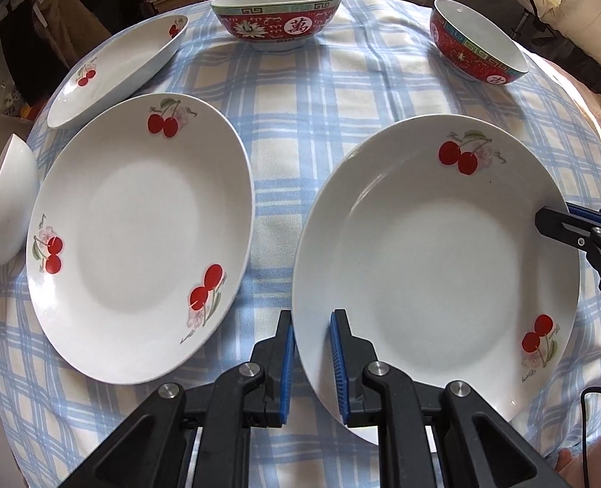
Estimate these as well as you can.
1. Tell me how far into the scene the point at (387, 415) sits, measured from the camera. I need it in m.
0.056 m
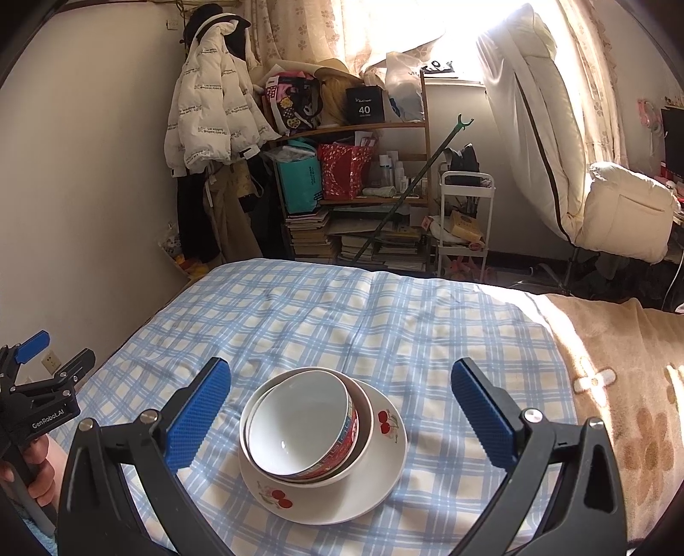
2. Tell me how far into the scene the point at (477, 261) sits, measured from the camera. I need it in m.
1.244 m
